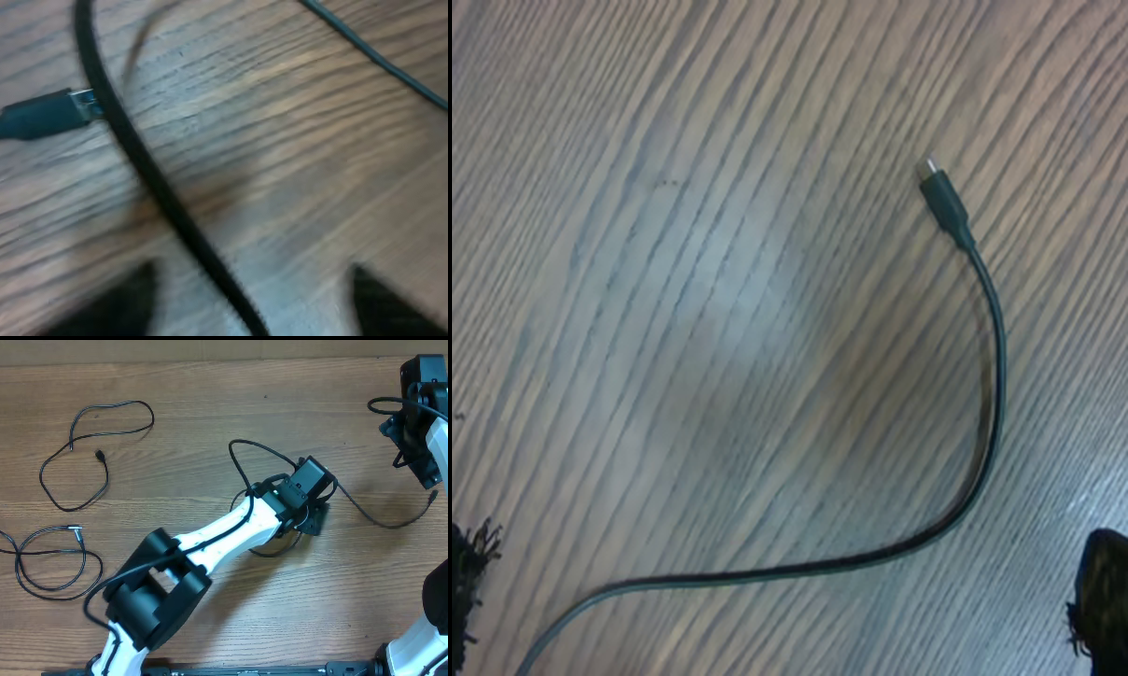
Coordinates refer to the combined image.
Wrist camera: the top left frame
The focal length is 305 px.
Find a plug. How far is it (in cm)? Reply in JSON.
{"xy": [47, 114], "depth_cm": 11.8}
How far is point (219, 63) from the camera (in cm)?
14.1
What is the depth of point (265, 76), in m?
0.146
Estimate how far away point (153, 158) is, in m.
0.134
